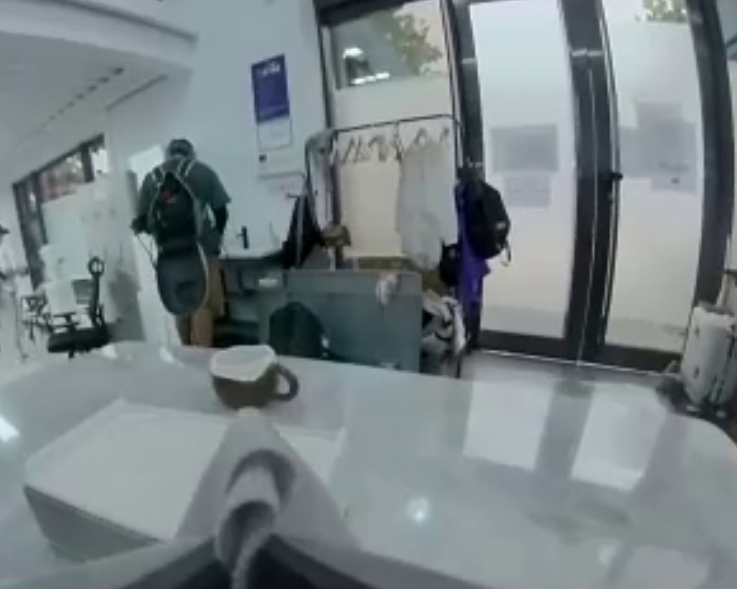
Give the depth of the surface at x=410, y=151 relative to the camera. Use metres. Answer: Maybe 2.475 metres.
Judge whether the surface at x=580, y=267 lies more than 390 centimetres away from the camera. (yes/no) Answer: no
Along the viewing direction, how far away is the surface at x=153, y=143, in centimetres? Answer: 308.4 centimetres, roughly.
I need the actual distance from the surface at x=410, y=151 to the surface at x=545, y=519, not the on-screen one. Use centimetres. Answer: My estimate is 241.9 centimetres.
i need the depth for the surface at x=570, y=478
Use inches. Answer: The depth is 14.9 inches.
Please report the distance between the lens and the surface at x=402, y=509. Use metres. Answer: Approximately 0.328 metres.
